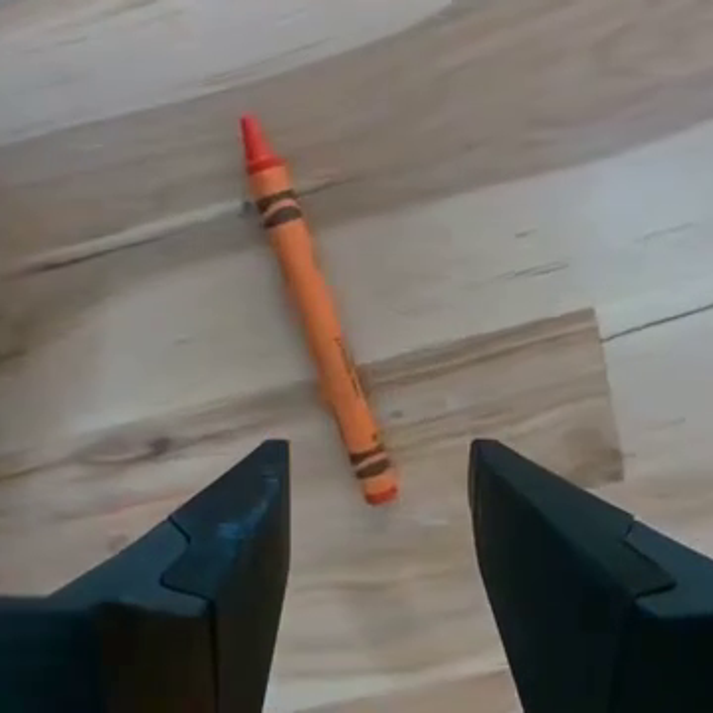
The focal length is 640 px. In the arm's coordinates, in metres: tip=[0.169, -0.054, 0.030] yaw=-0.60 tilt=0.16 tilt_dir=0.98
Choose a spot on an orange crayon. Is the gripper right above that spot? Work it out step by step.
Orange crayon: at (317, 341)
Spot straight below the gripper: (373, 411)
Offset right in the image ≈ -0.013 m
Offset up in the image ≈ 0.017 m
Image right, in the arm's axes = (cos(yaw), sin(yaw)) = (cos(-0.60), sin(-0.60)) = (0.825, -0.565)
Image up, in the arm's axes = (-sin(yaw), cos(yaw)) = (0.565, 0.825)
Move = offset right × image right + offset up × image up = -0.013 × (0.825, -0.565) + 0.017 × (0.565, 0.825) = (-0.001, 0.021) m
Goal = tip + move = (0.169, -0.054) + (-0.001, 0.021) = (0.168, -0.033) m
Distance to move = √((-0.001)² + 0.021²) = 0.021 m
Lined up (within 0.02 m)? 0.021 ≥ 0.02, so no
